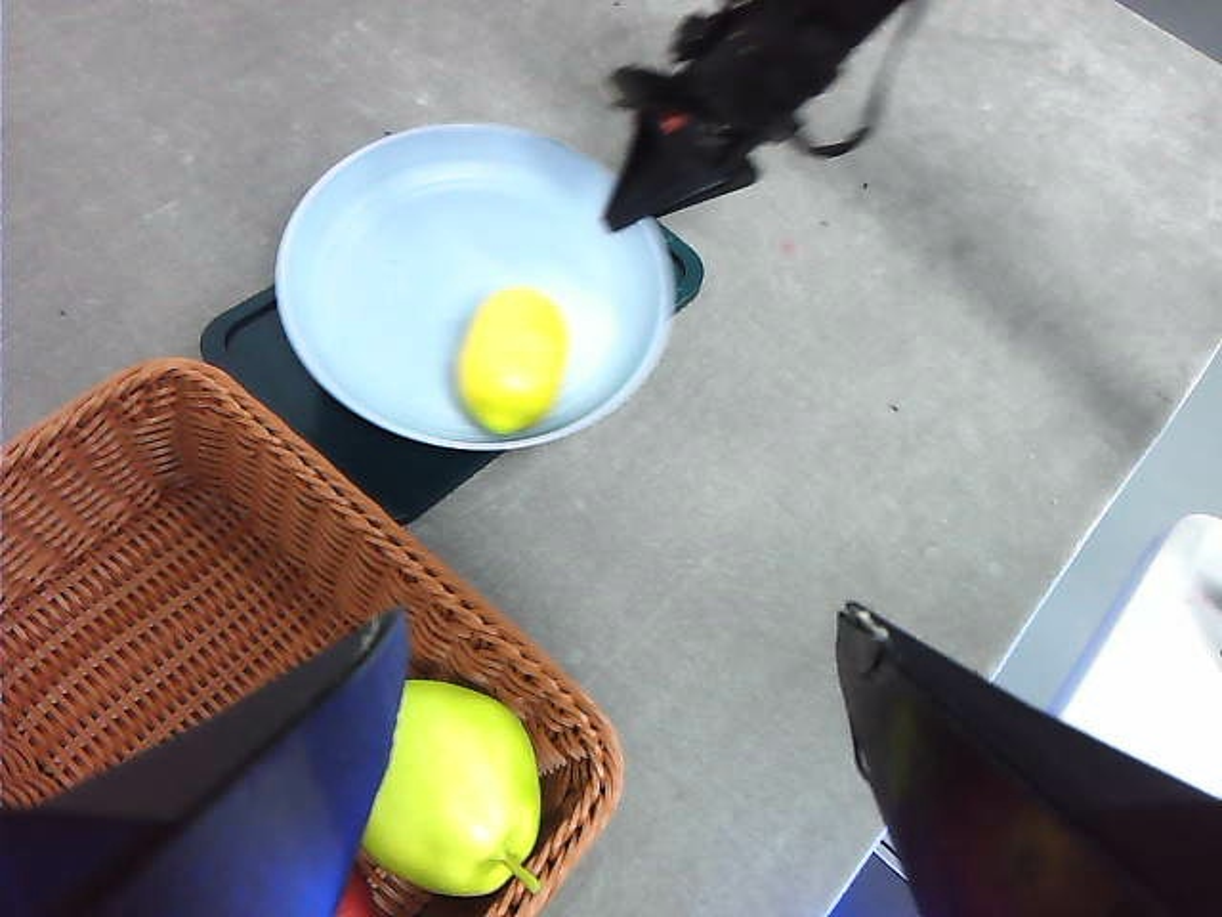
> gripper aperture needed for the lemon?
(1) 0.057 m
(2) 0.110 m
1
